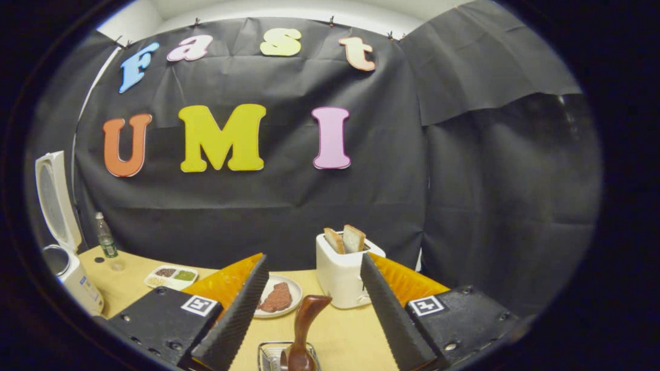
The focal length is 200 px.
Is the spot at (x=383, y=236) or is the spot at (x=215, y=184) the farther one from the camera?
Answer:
The spot at (x=383, y=236).
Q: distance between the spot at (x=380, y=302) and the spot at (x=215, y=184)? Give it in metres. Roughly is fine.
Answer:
0.74 m.
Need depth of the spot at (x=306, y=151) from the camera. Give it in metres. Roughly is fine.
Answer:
0.75 m.
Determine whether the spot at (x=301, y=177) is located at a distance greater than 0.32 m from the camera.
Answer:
Yes.
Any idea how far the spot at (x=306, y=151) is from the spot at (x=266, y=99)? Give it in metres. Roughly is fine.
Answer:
0.30 m.
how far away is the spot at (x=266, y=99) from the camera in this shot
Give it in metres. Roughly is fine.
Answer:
0.68 m.
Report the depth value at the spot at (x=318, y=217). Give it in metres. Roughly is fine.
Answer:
0.77 m.
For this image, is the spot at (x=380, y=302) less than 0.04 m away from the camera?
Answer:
No.
